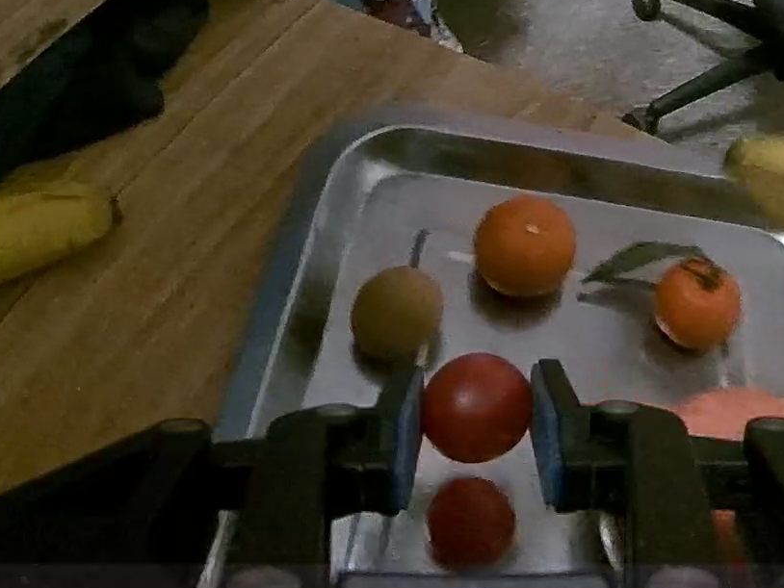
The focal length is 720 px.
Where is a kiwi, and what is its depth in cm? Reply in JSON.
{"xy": [396, 314], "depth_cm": 21.1}
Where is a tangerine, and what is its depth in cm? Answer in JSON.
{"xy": [697, 302], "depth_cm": 21.9}
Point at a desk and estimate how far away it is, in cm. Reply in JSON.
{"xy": [84, 291], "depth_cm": 22.7}
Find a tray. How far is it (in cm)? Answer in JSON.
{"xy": [296, 310], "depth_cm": 22.0}
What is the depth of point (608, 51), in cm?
144.0
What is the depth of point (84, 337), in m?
0.218
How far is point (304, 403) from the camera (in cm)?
21.2
